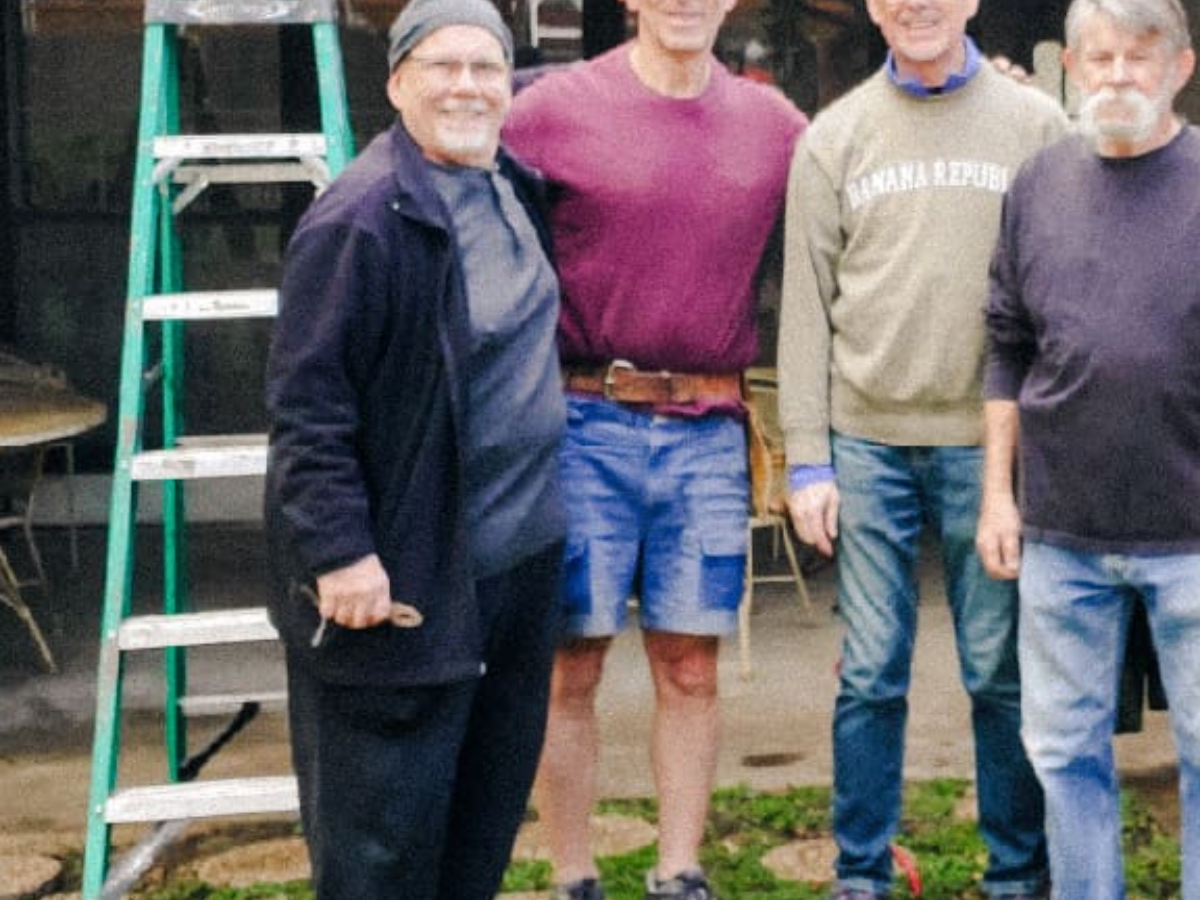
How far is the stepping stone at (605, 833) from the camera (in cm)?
514.1
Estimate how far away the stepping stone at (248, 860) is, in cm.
493.4
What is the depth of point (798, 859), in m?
4.97
